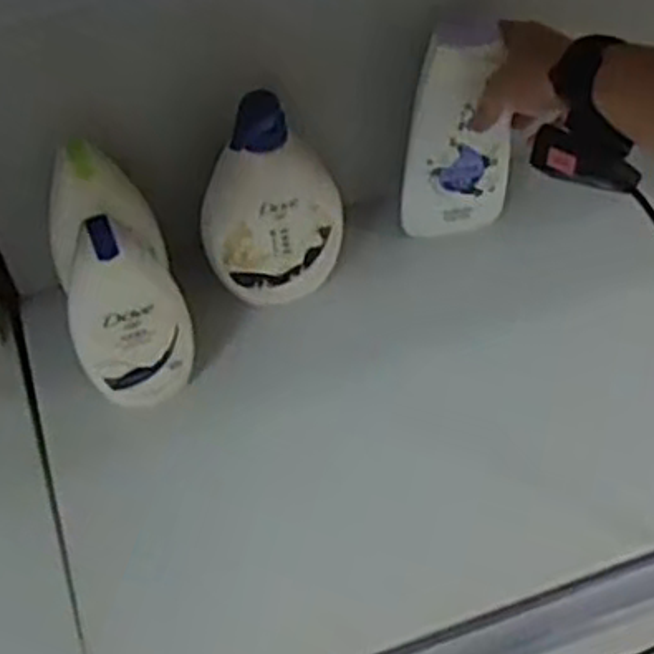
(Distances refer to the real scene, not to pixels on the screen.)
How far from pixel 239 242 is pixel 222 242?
0.02m

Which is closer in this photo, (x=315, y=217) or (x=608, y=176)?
(x=608, y=176)

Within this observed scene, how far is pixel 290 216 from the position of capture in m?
0.74

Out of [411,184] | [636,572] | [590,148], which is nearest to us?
[590,148]

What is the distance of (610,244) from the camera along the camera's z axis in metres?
0.85

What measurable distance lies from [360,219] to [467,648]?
389mm

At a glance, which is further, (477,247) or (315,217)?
(477,247)

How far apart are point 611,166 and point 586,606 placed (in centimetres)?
30.6

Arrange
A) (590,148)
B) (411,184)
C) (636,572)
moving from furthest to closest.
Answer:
(411,184) > (636,572) > (590,148)

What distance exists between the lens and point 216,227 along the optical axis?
2.503 ft

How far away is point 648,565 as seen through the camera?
0.70 m

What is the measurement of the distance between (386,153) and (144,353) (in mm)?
332

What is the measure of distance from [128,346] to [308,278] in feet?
0.56

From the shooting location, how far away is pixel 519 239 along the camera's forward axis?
2.863ft

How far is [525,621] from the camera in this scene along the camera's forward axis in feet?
2.23

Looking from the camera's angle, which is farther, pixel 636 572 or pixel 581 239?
pixel 581 239

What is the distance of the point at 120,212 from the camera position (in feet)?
2.37

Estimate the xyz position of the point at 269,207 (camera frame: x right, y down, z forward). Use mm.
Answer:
(-44, -90, 733)

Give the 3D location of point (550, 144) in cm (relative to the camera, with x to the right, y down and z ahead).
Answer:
(14.7, -11.9, 63.6)

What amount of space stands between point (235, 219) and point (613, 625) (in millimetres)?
407

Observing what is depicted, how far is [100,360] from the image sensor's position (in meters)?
0.72

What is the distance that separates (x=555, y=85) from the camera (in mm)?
640

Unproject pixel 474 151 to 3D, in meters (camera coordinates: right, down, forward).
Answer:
(0.119, -0.142, 0.784)
